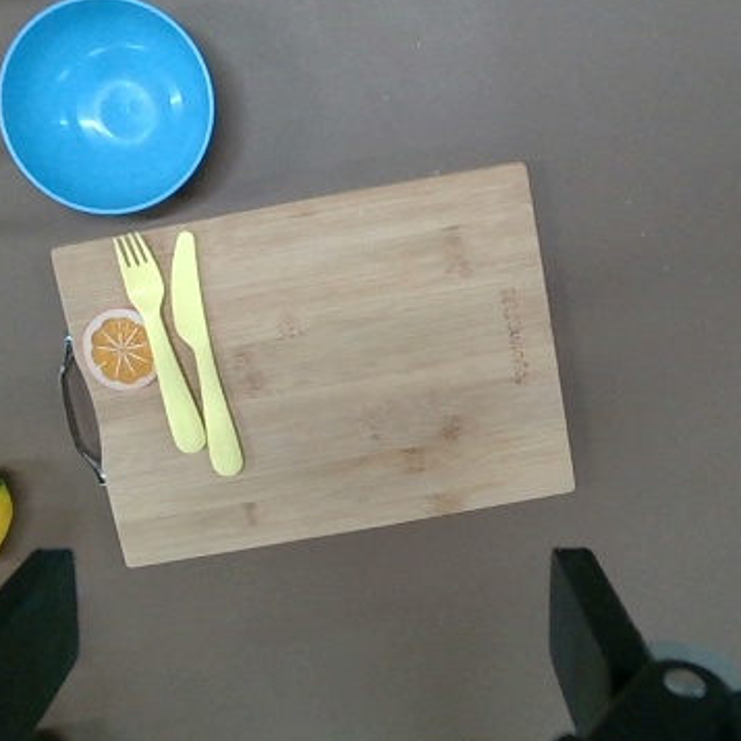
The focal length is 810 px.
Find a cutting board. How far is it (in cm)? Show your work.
Position in the image: (380, 314)
Opposite edges: (93, 405), (548, 327)
Apparent size = √((548 − 93)² + (405 − 327)²) = 462 px
Physical size ≈ 32.1 cm
Depth = focal length × physical size ÷ apparent size = 810 × 32.1 ÷ 462 = 56.3 cm
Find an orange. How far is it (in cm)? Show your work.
Position in the image: (117, 351)
Opposite edges: (106, 313), (125, 389)
Apparent size = √((125 − 106)² + (389 − 313)²) = 78 px
Physical size ≈ 5.5 cm
Depth = focal length × physical size ÷ apparent size = 810 × 5.5 ÷ 78 = 57.1 cm
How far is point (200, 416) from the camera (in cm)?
56.0
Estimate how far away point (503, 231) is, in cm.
54.7
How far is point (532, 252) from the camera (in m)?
0.550
